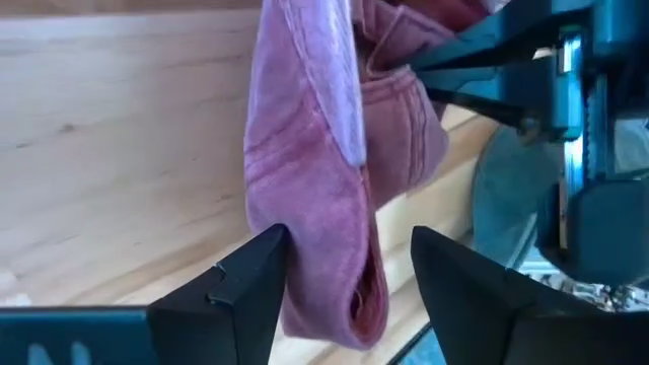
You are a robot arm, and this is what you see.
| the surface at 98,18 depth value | 0.099m |
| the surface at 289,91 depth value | 0.105m |
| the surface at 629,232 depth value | 0.116m |
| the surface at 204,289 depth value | 0.063m |
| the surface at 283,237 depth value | 0.097m |
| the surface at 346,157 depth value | 0.098m |
